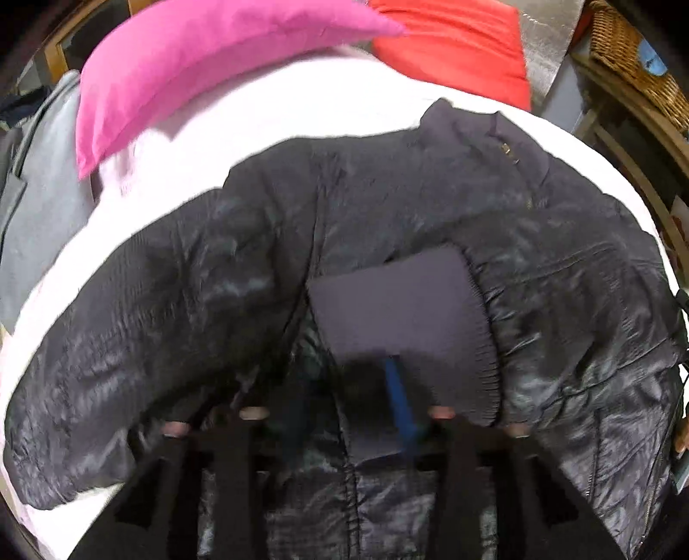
Could you check if the spot at [395, 213] is closer to the camera than 7 centimetres?
no
Which is closest to the camera between the spot at [503, 340] and the spot at [371, 454]?
the spot at [371, 454]
Distance of the spot at [171, 223] from the lens (centimeters)?
14.5 centimetres
What distance separates the spot at [346, 68] from the camera (centimeters)?
24.0 centimetres
Depth to the spot at [553, 427], please. [centimeters]
10.6 centimetres
What distance separates the spot at [203, 343] from the camera (centimeters)?
11.6 centimetres
Compute the norm of the vector from the spot at [553, 427] to the spot at [346, 68]. [centimeters]
40.7 centimetres
